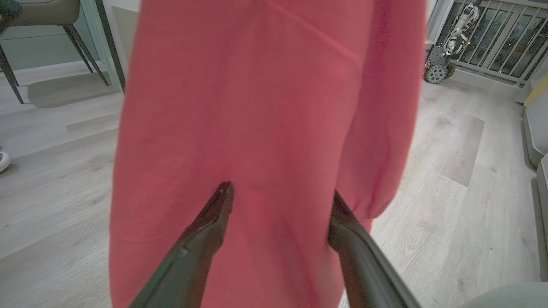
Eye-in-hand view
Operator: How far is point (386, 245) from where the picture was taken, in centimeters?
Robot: Approximately 72.8 centimeters.
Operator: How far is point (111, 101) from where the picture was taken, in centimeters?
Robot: Approximately 140.5 centimeters.
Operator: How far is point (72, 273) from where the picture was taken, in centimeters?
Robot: Approximately 56.5 centimeters.
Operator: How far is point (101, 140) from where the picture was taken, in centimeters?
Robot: Approximately 104.9 centimeters.
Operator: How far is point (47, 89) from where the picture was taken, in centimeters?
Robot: Approximately 146.4 centimeters.
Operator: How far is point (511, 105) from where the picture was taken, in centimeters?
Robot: Approximately 221.2 centimeters.
